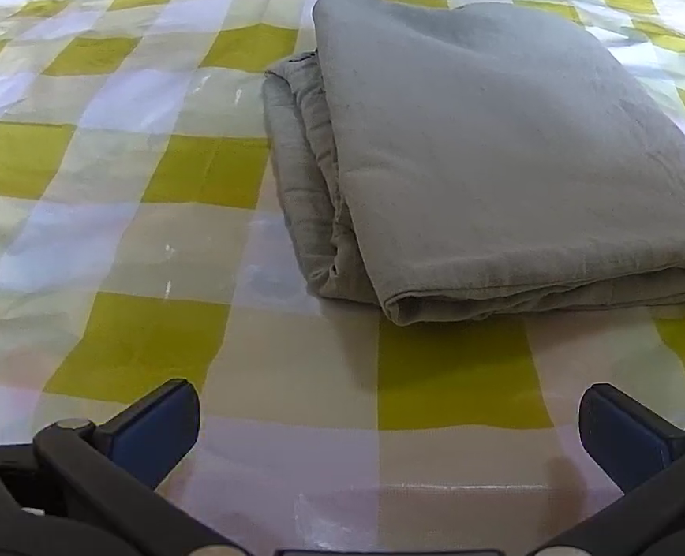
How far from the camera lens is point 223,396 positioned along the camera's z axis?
183 millimetres

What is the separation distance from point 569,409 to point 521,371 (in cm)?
2.3

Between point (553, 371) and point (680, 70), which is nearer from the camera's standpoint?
point (553, 371)

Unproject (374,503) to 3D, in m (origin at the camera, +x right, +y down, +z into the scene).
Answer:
(0.008, 0.063, 0.157)

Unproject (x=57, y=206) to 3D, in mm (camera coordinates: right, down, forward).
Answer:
(-135, -32, 255)

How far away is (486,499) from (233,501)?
72 mm

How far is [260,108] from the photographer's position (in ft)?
0.999

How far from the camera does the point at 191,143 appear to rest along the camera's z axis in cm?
28.6

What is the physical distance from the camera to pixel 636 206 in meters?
0.223

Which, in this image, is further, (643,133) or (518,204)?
(643,133)

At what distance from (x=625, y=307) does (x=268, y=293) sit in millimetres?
139

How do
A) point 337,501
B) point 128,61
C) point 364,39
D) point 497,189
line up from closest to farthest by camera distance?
point 337,501
point 497,189
point 364,39
point 128,61

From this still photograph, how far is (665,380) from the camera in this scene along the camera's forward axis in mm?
187

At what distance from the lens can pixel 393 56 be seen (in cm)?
26.8

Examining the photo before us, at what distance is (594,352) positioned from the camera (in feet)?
0.656

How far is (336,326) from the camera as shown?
0.212 m

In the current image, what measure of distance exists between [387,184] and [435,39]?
13.0 cm

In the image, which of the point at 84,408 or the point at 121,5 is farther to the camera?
the point at 121,5

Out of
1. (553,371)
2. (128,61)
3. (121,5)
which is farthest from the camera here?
(121,5)

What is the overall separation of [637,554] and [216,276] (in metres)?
0.191

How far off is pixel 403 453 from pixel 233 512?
2.06 inches

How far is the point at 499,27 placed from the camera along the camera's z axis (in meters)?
0.321

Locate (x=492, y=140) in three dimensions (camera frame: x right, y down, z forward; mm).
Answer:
(65, -59, 246)
